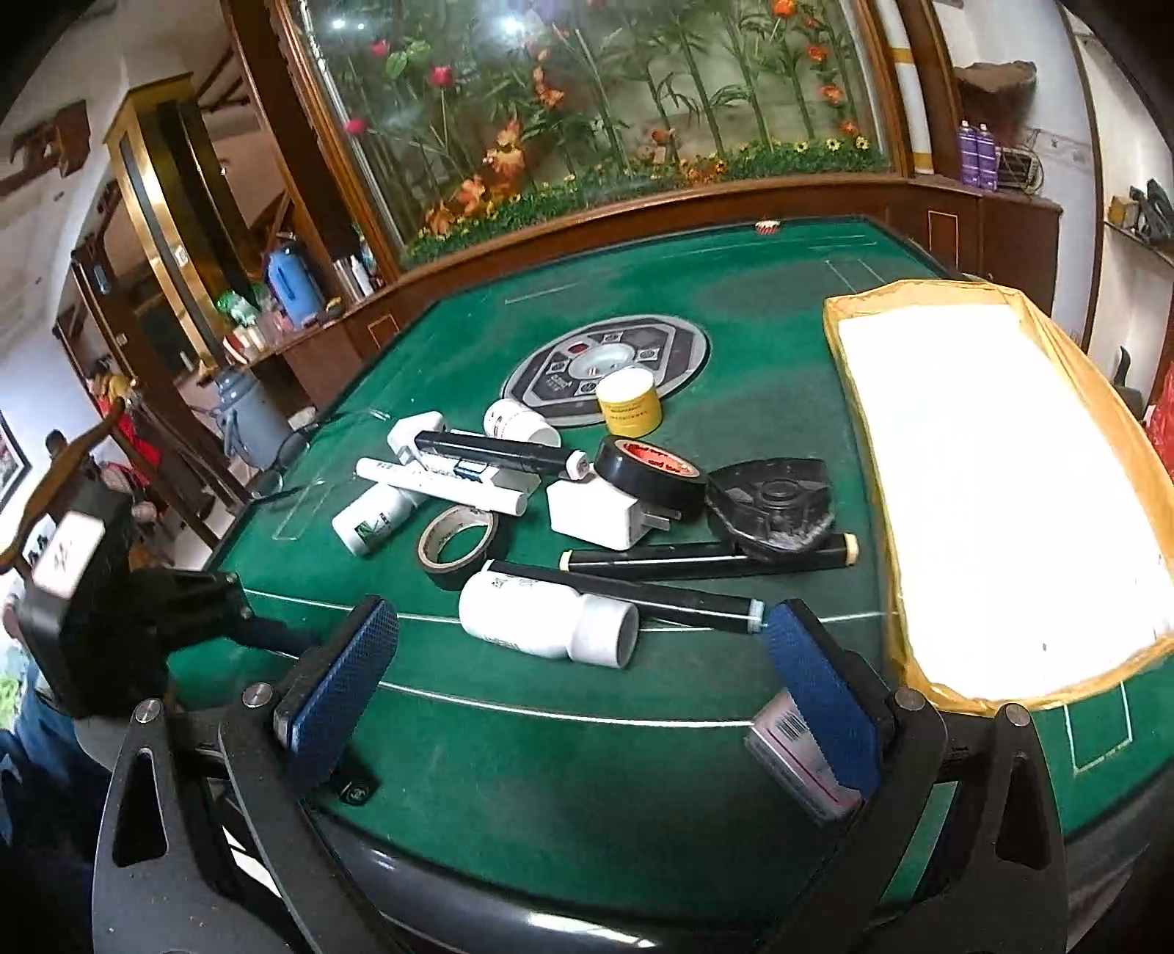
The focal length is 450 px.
Prompt: Hit the gold-rimmed white tray at x=844, y=353 sideways toward the farthest side edge of the frame. Which way is that, left or right?
Response: left

Prompt: Which of the yellow jar or the white bottle at x=547, y=617 would a ball rolled straight from the camera at constant speed take longer to hit, if aimed at each in turn?
Response: the yellow jar

